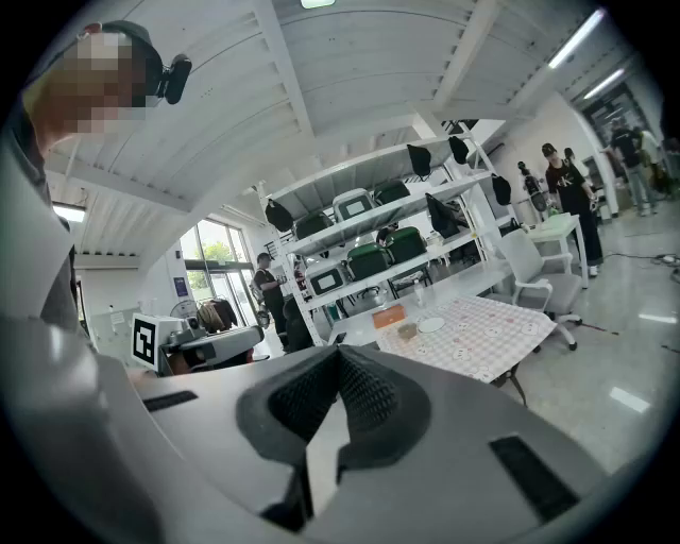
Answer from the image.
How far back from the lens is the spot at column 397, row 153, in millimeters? 1095
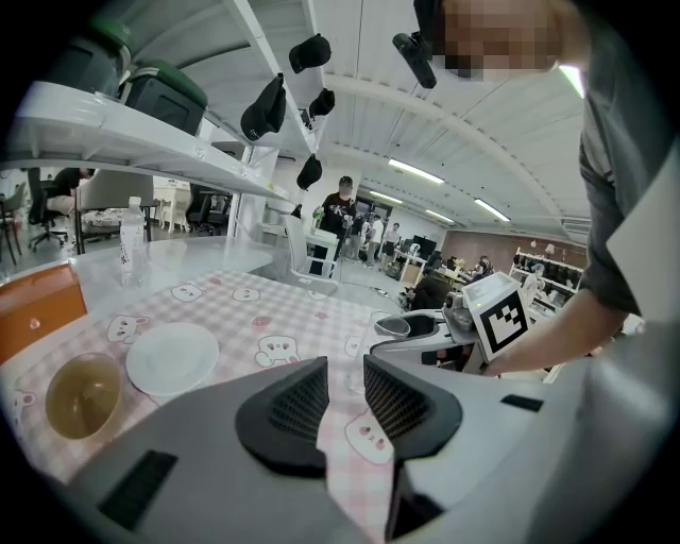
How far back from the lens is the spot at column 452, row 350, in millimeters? 151
